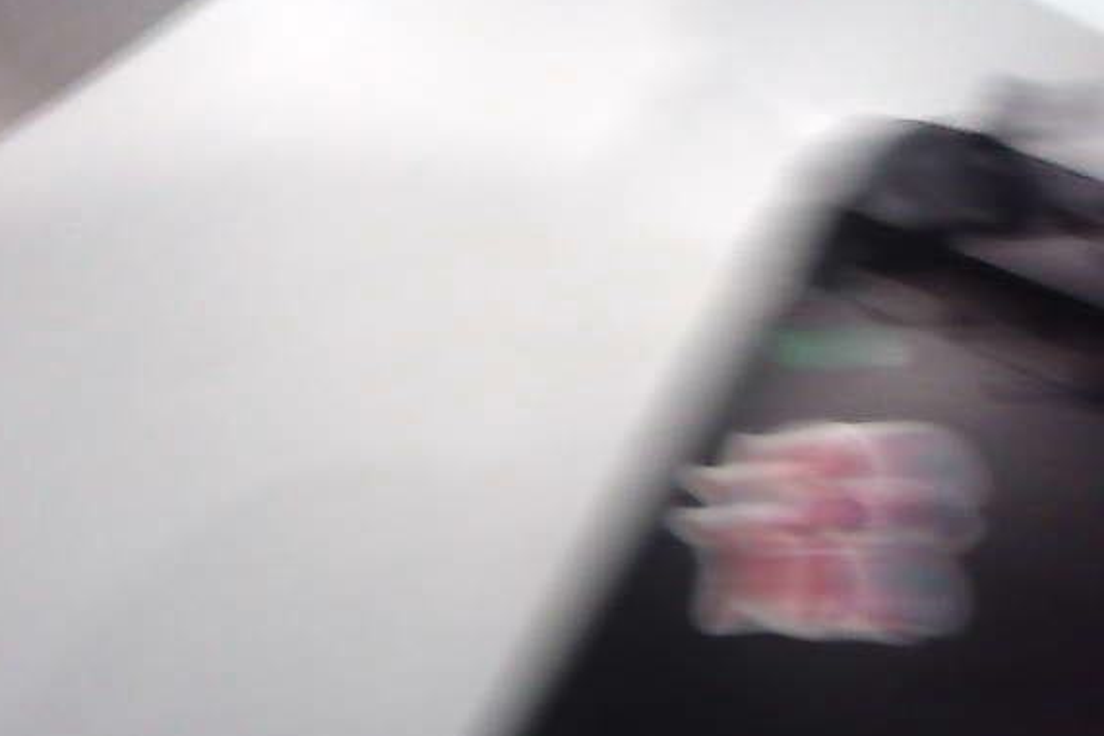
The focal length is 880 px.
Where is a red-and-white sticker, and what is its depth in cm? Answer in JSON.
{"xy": [829, 531], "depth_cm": 15.1}
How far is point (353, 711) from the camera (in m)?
0.142
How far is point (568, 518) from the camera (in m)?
0.168
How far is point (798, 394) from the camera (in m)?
0.167
